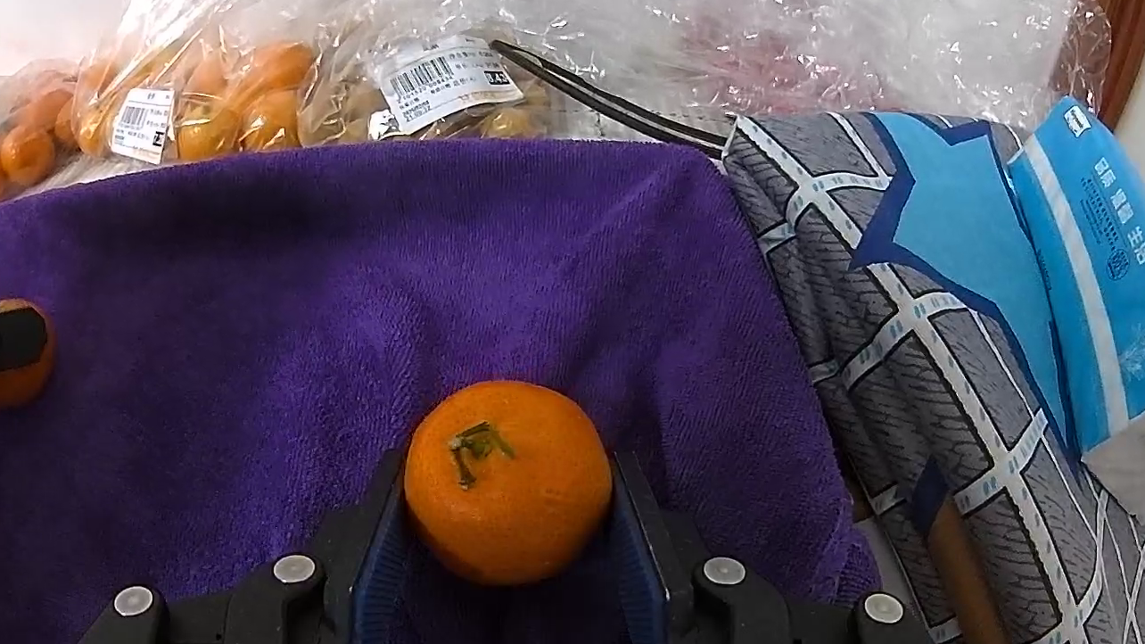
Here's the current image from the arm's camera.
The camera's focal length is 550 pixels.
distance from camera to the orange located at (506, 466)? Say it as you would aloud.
Nine centimetres.

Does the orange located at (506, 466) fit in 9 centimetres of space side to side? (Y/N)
Y.

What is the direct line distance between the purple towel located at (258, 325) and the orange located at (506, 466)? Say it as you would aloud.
Eleven centimetres.

